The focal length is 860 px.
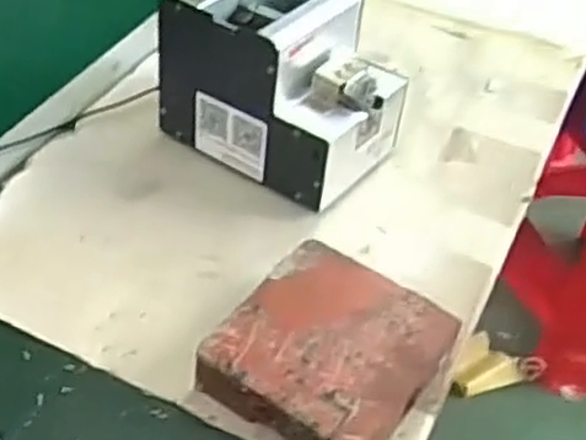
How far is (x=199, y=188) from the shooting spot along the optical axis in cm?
74.0

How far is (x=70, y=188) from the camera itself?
0.723 metres

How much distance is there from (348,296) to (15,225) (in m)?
0.281

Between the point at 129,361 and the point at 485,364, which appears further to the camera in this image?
the point at 485,364

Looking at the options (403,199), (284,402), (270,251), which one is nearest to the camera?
(284,402)

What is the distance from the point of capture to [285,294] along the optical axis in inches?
23.92

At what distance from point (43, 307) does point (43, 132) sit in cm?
21.8

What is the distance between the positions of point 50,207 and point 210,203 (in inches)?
5.32

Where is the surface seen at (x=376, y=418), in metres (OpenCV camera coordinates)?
(0.052, 0.125, 0.544)

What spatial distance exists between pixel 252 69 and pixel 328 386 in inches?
10.60

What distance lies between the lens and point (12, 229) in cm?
68.3

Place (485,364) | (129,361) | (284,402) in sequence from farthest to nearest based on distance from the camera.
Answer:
(485,364), (129,361), (284,402)

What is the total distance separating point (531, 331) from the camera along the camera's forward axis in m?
1.580

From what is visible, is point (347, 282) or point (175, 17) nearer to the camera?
point (347, 282)

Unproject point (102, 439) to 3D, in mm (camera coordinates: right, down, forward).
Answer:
(-126, 145, 554)

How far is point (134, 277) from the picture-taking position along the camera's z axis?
2.172 ft

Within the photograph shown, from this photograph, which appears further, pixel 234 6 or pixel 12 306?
pixel 234 6

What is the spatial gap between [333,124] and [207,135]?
124mm

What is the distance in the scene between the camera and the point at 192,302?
2.119 feet

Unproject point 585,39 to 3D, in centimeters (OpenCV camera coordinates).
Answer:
(34.0, -21.0, 105.1)

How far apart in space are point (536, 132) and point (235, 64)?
0.327 meters

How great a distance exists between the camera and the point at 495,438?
1.326 metres

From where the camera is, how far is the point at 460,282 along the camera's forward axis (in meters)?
0.692
